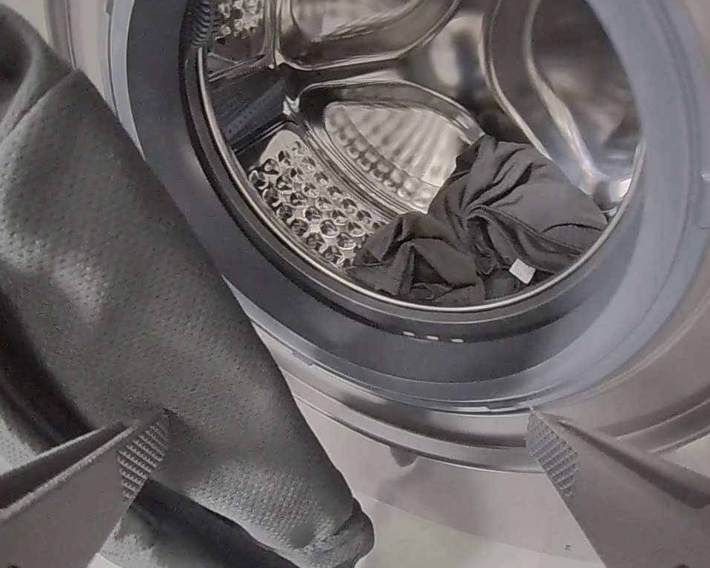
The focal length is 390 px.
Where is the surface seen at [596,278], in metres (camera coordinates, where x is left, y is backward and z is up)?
(-0.134, -0.195, 0.000)

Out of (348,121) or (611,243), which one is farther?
(348,121)

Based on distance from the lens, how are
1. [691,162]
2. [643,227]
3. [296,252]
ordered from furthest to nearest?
[296,252]
[643,227]
[691,162]

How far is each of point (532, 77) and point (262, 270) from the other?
31.9 centimetres

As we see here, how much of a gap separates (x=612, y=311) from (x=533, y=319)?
0.329 ft

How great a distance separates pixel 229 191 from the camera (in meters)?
0.308

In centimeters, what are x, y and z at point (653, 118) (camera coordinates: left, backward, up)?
(-8.8, -8.8, 4.5)

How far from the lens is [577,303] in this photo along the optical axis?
0.206 meters

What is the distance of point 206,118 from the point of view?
0.919 ft

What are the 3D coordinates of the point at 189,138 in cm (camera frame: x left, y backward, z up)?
(12.9, -26.9, 11.1)

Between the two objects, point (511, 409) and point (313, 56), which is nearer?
point (511, 409)

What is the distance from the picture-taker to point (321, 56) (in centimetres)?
43.0

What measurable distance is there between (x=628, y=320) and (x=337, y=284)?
23.8cm

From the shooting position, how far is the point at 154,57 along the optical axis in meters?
0.192

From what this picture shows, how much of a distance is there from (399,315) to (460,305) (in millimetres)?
50

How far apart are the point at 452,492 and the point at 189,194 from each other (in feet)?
1.147

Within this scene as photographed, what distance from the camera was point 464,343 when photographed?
0.944ft

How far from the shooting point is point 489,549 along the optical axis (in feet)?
1.316

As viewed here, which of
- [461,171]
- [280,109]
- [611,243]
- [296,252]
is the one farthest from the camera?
[280,109]

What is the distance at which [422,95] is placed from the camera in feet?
1.301

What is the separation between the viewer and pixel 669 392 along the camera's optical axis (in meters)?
0.150

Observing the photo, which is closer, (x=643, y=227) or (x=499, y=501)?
(x=643, y=227)

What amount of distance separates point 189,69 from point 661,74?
0.280m
